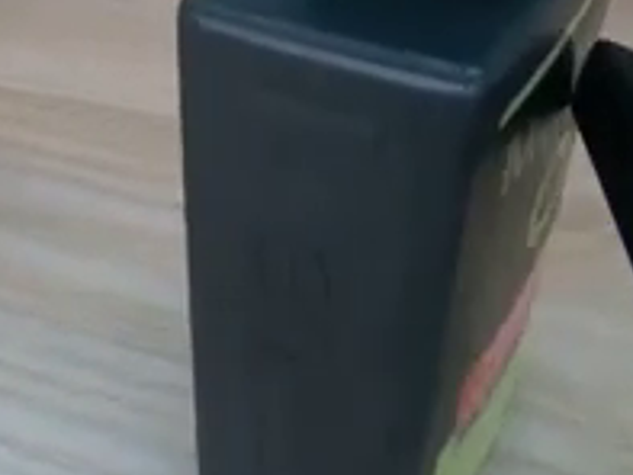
The estimated depth of the bottle located at (403, 226) from the camera is 11.3 cm.
The camera is separated from point (4, 328) by 20.1 cm.
The bottle located at (403, 226) lies at a distance from point (371, 136) of about 1.1 cm.
Looking through the camera, point (342, 33) is about 10.4 cm away.
